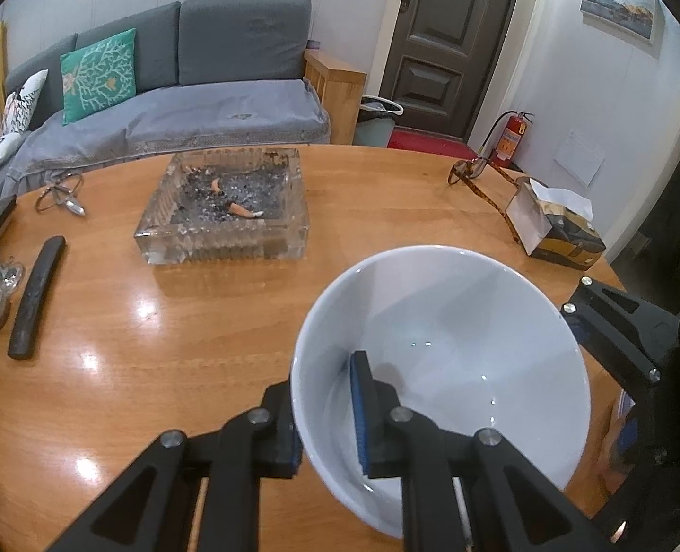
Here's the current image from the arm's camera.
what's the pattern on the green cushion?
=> It has a pale, branching coral-like or tree-like design.
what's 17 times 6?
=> 102
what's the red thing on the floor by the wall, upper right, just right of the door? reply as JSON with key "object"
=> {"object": "fire extinguisher"}
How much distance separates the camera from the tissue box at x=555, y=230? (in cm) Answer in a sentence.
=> The camera depth at the tissue box at x=555, y=230 is 29.4 cm.
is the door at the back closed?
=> Yes, it looks closed
